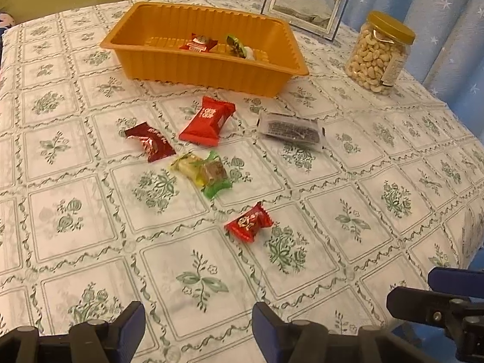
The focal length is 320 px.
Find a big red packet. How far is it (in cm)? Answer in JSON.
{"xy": [207, 120], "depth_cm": 33.9}
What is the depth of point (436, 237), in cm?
31.0
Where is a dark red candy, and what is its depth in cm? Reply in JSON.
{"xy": [150, 141], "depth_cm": 32.4}
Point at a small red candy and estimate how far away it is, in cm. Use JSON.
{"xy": [249, 223], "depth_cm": 27.8}
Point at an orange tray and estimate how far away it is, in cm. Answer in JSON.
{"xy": [138, 64], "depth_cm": 38.4}
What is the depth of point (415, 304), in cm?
14.8
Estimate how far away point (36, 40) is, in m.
0.484
